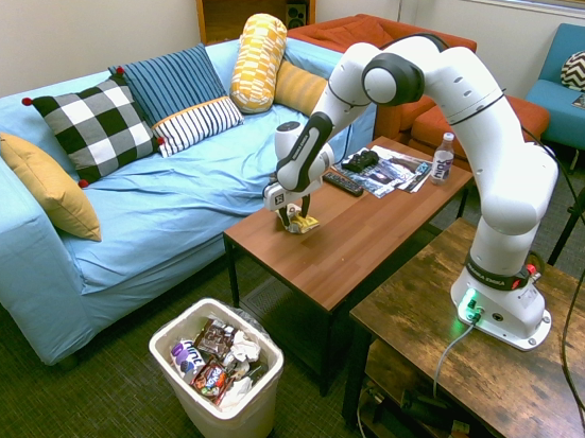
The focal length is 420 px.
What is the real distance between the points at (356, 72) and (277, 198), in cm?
48.6
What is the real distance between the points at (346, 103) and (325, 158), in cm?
21.4
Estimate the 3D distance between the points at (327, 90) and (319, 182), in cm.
41.0
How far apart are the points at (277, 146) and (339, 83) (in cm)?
30.4
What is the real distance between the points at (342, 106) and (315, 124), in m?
0.074
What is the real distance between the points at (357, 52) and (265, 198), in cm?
52.5
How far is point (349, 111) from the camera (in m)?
0.952
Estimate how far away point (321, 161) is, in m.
1.104
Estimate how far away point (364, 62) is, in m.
0.871
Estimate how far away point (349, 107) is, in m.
0.945
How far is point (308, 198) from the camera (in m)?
1.333
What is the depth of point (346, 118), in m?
0.961
